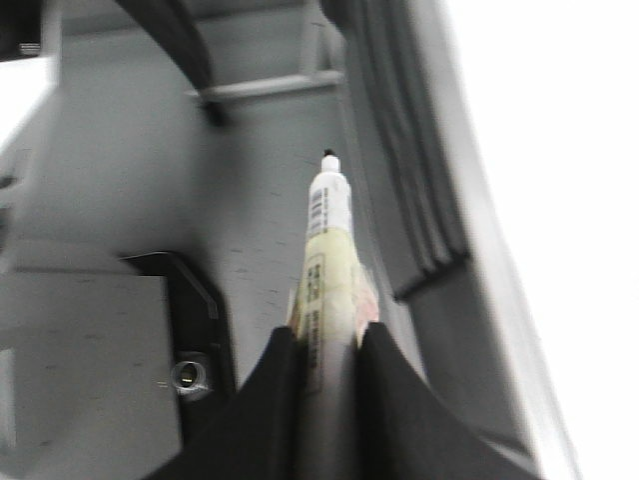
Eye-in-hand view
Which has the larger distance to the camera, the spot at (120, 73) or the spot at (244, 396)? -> spot at (120, 73)
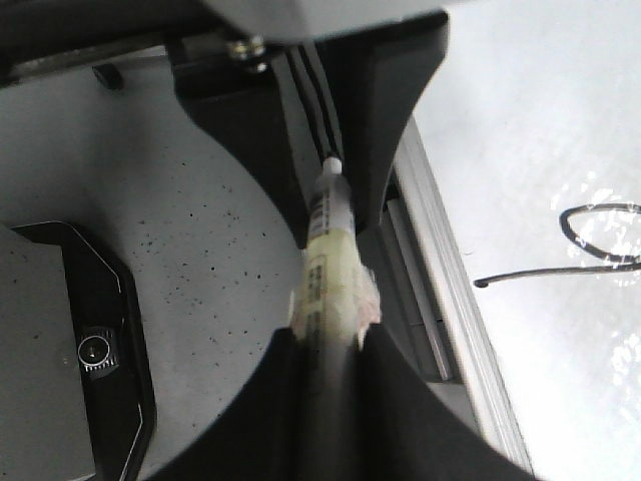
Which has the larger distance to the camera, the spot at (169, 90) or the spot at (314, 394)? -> spot at (169, 90)
